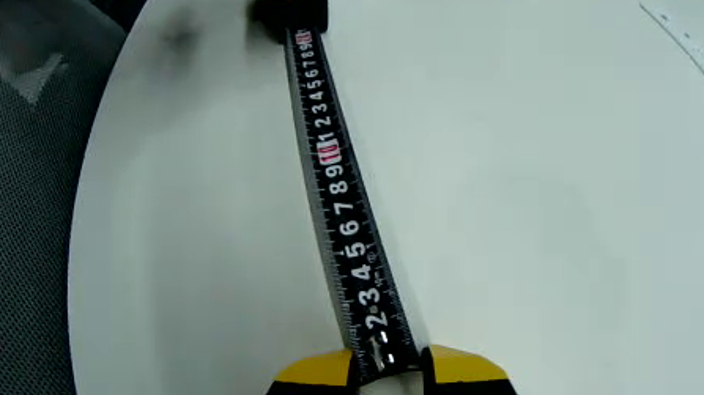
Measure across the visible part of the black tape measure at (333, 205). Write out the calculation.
Real span ≈ 2.5 cm
Opposite edges: (312, 212), (365, 196)
Span in the image = √((365 - 312)² + (212 - 196)²) = 55 px
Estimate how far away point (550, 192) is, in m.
0.159
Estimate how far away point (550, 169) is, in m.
0.165
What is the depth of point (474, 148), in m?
0.170
